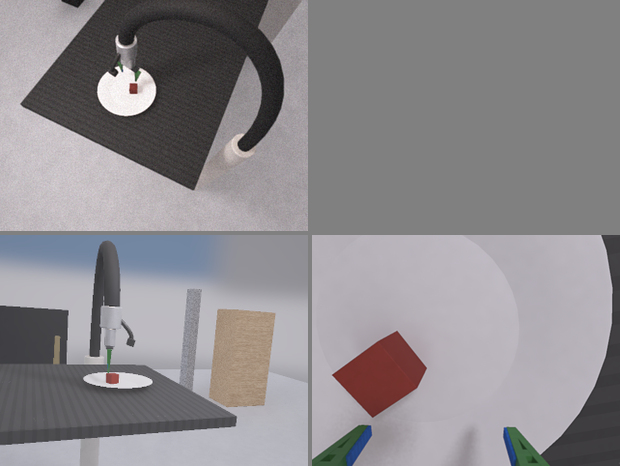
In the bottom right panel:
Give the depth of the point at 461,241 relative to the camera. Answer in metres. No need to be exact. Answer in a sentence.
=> The point at 461,241 appears at a camera distance of 0.12m.
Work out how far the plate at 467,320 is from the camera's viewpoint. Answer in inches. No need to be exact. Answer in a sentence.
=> The camera sees the plate at 467,320 at a depth of 5in.
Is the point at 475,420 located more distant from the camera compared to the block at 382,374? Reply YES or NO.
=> YES
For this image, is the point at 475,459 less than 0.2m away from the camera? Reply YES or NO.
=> YES
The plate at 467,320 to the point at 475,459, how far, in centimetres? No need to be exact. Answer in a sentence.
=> The plate at 467,320 and the point at 475,459 are 10cm apart.
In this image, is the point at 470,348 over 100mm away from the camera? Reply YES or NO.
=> YES
